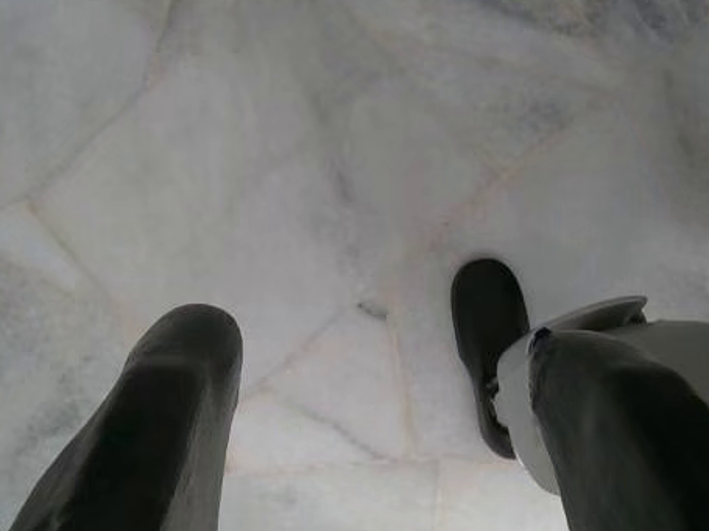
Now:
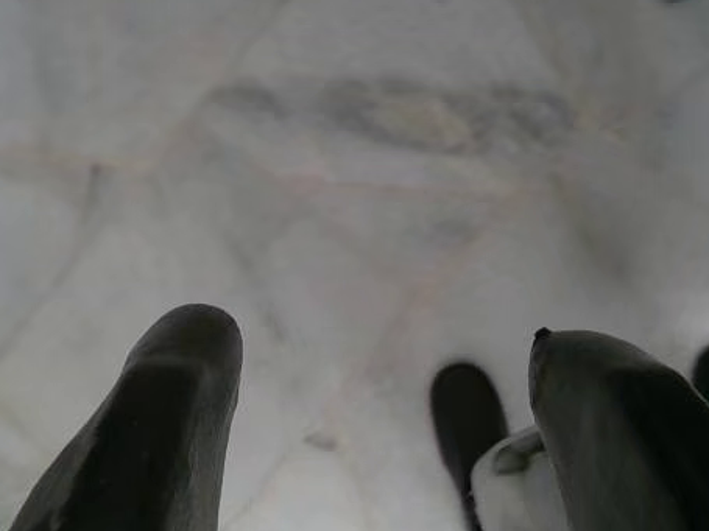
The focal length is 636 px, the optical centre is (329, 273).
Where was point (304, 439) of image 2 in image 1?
[356, 305]
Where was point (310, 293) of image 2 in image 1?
[386, 158]
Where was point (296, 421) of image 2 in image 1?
[351, 285]
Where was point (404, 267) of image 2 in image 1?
[488, 145]
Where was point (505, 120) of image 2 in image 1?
[626, 4]
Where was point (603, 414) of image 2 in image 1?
on the gripper
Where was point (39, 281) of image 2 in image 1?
[105, 104]
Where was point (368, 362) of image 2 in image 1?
[434, 237]
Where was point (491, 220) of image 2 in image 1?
[589, 110]
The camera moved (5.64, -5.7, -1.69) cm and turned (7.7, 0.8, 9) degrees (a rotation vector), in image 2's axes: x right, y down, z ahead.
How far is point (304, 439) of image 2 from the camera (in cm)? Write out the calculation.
Match in image 1: (356, 305)
Lens distortion: small
Without the rotation = (356, 305) rotated by (-7.7, -0.8, -9) degrees = (359, 387)
Shift in x = 359 - 304 = 55 px
Pixels from centre = 359 - 329 = 30 px
Depth = (focal length * move right - pixels from centre * move ahead) / shift = (636 * 5.64 - 30 * (-1.69)) / 55 = (3587.04 - (-50.7)) / 55 = 3637.74 / 55 = 66.1 cm
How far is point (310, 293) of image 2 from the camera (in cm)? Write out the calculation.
Match in image 1: (386, 158)
Lens distortion: small
Without the rotation = (386, 158) rotated by (-7.7, -0.8, -9) degrees = (365, 238)
Shift in x = 365 - 310 = 55 px
Pixels from centre = 365 - 329 = 36 px
Depth = (focal length * move right - pixels from centre * move ahead) / shift = (636 * 5.64 - 36 * (-1.69)) / 55 = (3587.04 - (-60.84)) / 55 = 3647.88 / 55 = 66.3 cm
